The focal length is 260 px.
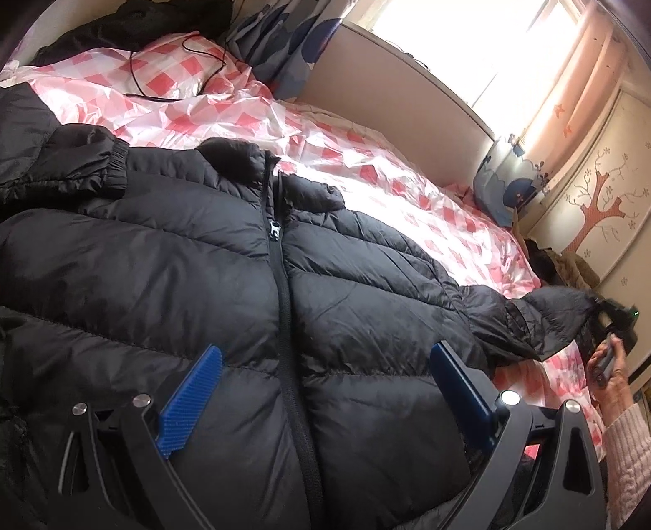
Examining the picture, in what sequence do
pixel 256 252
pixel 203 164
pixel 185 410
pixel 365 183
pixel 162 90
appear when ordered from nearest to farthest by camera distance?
pixel 185 410, pixel 256 252, pixel 203 164, pixel 162 90, pixel 365 183

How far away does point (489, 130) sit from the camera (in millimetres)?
944

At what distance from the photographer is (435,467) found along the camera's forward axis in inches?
4.85

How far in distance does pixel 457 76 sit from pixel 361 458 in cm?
137.8

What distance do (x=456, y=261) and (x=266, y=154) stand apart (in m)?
0.486

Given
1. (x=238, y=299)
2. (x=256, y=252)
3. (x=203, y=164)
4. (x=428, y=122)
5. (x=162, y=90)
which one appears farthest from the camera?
(x=428, y=122)

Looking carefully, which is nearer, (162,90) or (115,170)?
(115,170)

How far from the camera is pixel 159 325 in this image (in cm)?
11.2

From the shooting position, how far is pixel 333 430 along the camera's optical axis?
0.406ft

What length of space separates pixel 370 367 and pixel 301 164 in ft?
1.477

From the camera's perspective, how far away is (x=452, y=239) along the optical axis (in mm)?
664

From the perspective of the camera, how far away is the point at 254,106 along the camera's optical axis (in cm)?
50.2

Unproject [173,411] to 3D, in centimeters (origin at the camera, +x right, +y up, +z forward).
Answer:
(-4.9, -4.7, 6.2)

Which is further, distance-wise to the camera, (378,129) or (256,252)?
(378,129)

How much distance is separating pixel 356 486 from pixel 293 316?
0.400 ft

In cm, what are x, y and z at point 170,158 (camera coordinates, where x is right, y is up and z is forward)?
(-17.9, 12.6, 24.3)

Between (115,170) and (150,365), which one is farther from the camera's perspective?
(115,170)

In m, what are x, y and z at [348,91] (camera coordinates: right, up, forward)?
(0.088, 0.664, 0.824)

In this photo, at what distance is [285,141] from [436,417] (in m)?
0.553

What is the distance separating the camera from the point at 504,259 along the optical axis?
778 millimetres

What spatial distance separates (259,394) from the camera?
0.122 metres

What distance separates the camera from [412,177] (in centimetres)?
74.6

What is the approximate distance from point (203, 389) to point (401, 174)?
2.480ft
